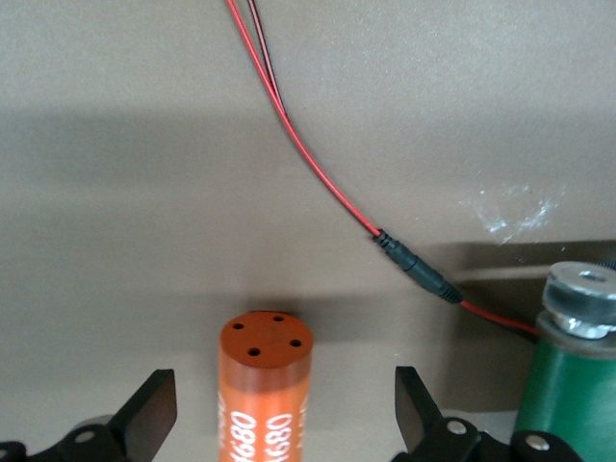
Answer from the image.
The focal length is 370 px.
The gripper is lined up with the orange cylinder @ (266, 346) once it moves 10 millimeters left and 11 millimeters up.
The orange cylinder lies ahead of the gripper tips, along the gripper axis, by 8 millimeters.
